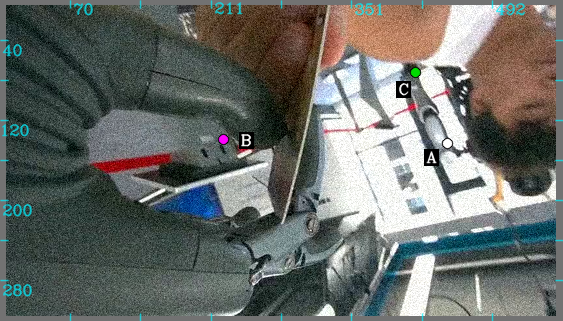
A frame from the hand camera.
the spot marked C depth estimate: 5.7 feet
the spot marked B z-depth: 4.2 feet
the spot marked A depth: 5.3 feet
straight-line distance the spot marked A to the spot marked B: 4.2 feet
